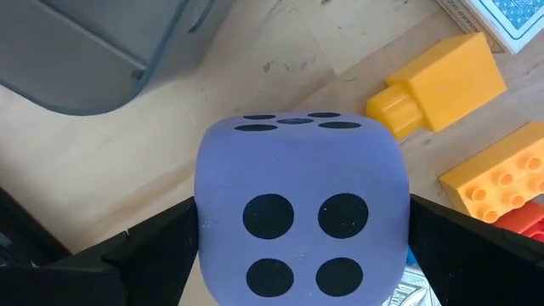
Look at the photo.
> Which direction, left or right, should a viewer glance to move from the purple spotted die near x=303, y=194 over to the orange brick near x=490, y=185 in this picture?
right
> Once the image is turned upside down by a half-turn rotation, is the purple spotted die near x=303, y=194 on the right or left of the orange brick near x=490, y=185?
right
